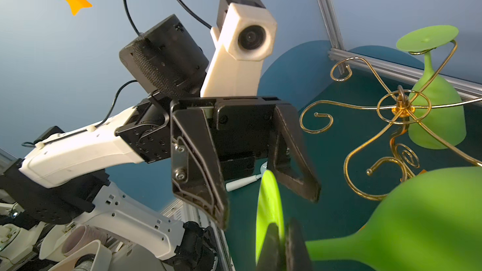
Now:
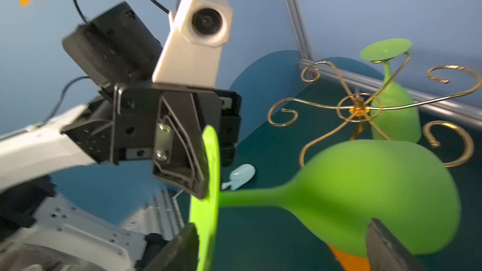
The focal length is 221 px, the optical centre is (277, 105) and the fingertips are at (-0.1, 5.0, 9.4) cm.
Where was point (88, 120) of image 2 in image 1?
[138, 124]
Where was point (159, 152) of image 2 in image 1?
[176, 170]
